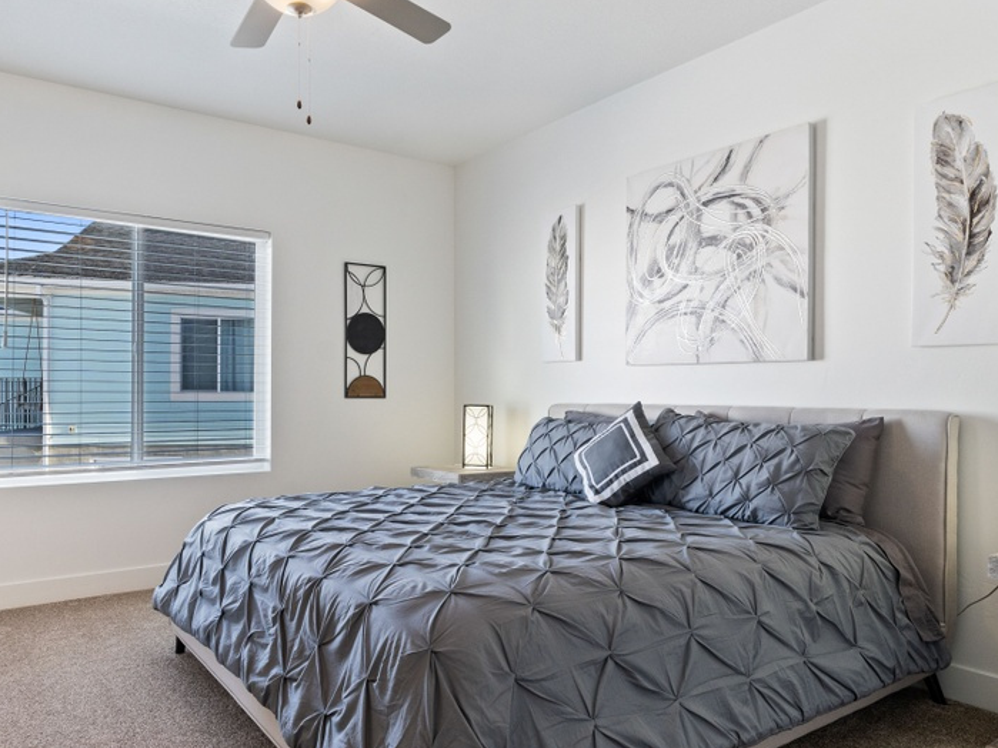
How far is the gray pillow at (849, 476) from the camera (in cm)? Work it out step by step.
Edge pixels: (864, 418), (842, 523)
True span ≈ 38.3 cm
Span in pixels = √((864 - 842)² + (523 - 418)²) = 107 px
Focal length ≈ 770 px
Depth = focal length · true span / span in pixels = 770 · 38.3 / 107 = 275.6 cm
